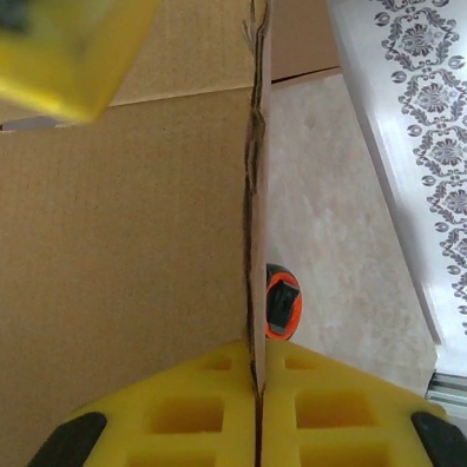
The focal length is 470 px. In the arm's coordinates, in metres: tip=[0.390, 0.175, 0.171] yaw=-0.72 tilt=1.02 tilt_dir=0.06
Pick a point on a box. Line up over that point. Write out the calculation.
Box: at (61, 261)
Where the gripper would land: (120, 343)
Gap right in the image ≈ -0.007 m
Gap up in the image ≈ 0.022 m
Image right, in the arm's axes = (cos(yaw), sin(yaw)) = (cos(-0.72), sin(-0.72)) = (0.752, -0.659)
Image up, in the arm's axes = (-sin(yaw), cos(yaw)) = (0.659, 0.752)
Move = gap right × image right + gap up × image up = -0.007 × (0.752, -0.659) + 0.022 × (0.659, 0.752) = (0.009, 0.021) m
New position = tip + move = (0.390, 0.175) + (0.009, 0.021) = (0.399, 0.196) m
Length of the move = √(0.009² + 0.021²) = 0.023 m
Lined up to begin with (within 0.02 m)? 0.023 ≥ 0.02, so no
